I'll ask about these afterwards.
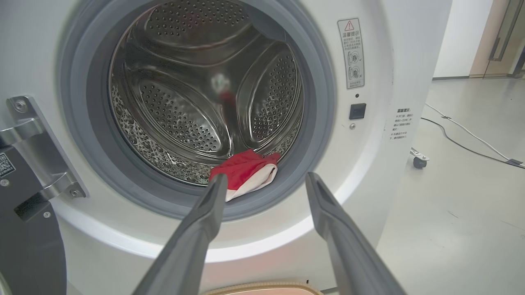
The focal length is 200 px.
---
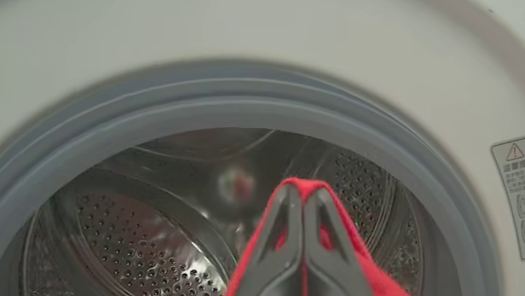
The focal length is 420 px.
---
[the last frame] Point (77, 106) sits 19 cm from the camera.
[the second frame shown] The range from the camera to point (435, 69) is 19 cm.
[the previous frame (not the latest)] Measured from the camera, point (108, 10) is 18 cm away.
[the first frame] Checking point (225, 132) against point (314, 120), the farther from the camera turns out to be point (225, 132).
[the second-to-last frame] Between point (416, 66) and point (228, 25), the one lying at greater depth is point (228, 25).
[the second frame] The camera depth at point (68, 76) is 18 cm.
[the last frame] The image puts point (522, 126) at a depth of 20 cm.
